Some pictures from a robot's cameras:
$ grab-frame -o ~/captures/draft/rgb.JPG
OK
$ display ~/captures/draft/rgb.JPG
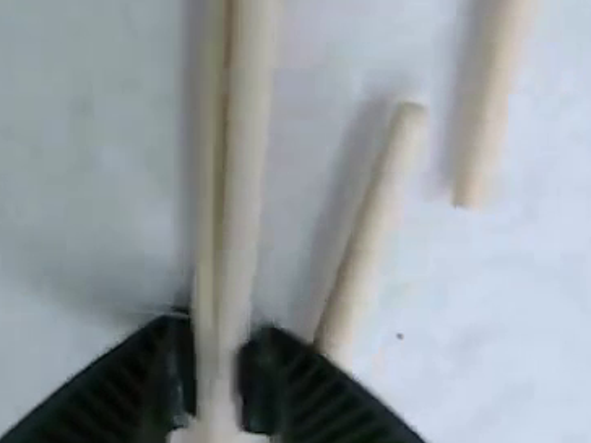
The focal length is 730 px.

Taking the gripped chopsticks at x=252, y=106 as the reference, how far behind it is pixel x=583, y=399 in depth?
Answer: 2.4 cm.
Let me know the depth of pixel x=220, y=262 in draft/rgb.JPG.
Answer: 11.9 cm.
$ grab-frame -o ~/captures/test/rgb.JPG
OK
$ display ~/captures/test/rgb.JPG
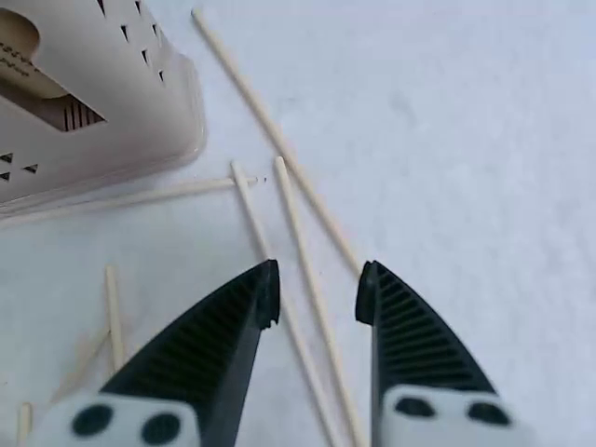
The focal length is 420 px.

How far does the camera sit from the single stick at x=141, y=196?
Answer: 23.4 cm.
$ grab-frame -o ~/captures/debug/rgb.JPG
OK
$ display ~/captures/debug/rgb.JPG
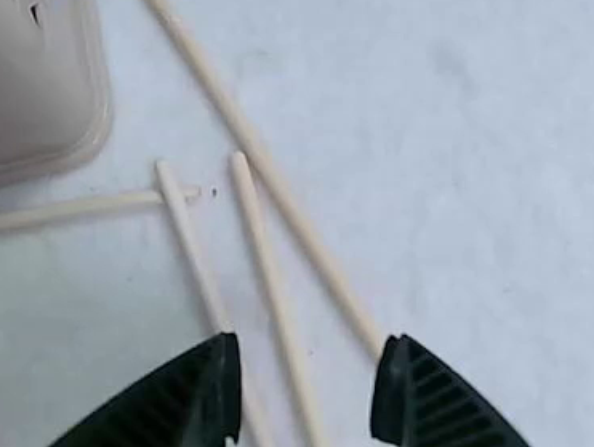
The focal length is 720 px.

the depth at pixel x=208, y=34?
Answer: 24.1 cm.
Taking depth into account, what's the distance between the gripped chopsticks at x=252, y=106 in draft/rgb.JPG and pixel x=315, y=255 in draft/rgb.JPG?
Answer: 2.7 cm.
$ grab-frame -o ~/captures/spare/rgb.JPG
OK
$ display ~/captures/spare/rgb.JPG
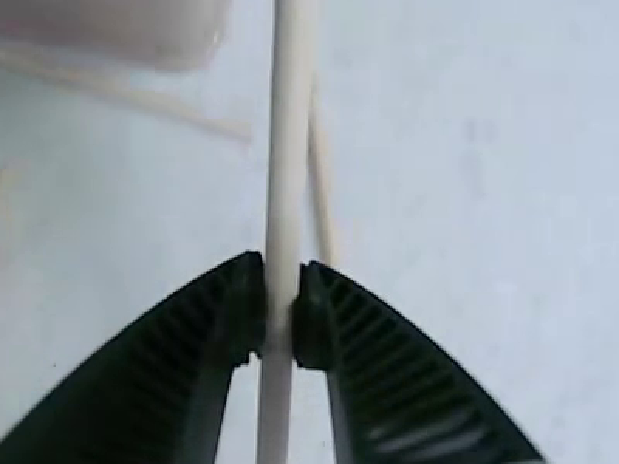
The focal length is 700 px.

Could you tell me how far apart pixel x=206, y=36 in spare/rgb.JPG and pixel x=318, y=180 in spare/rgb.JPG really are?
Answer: 6.9 cm.
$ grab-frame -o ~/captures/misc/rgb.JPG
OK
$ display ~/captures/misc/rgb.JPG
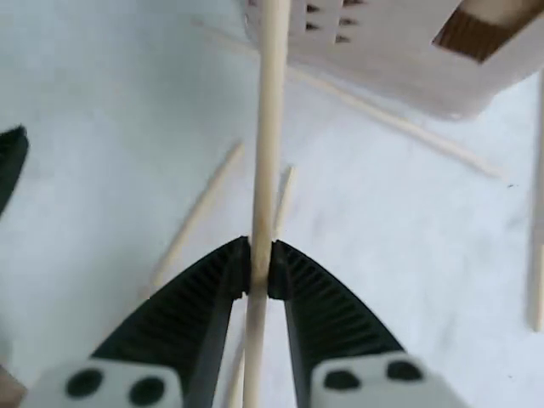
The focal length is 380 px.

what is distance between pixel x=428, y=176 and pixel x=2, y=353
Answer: 26.7 cm.
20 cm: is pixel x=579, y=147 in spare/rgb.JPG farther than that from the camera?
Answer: Yes.
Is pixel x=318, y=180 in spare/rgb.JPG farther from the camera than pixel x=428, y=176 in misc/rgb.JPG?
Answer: Yes.
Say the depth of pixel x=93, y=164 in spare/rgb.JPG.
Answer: 25.2 cm.
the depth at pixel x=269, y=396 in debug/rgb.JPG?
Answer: 20.7 cm.
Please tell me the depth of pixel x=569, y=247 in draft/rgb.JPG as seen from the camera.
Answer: 11.8 cm.
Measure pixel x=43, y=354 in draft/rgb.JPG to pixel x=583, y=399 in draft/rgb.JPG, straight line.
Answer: 9.6 cm.
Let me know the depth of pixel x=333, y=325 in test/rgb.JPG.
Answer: 20.5 cm.
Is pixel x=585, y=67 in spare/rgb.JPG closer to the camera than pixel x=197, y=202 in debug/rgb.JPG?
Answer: No.
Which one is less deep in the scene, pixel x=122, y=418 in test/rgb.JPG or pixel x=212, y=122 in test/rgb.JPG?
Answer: Pixel x=122, y=418 in test/rgb.JPG.
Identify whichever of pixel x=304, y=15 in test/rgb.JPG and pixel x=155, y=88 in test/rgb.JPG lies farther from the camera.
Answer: Pixel x=304, y=15 in test/rgb.JPG.
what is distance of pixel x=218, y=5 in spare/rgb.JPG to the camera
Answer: 25.9 cm.
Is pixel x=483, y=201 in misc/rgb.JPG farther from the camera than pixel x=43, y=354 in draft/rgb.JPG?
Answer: Yes.
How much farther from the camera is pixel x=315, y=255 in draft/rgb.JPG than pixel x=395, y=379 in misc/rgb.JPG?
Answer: 4.2 cm.
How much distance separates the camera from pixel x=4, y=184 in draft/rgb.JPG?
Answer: 11.3 cm.
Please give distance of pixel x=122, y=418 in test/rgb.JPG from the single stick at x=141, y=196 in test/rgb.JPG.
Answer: 17.9 cm.
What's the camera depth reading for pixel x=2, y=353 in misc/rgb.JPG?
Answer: 22.4 cm.
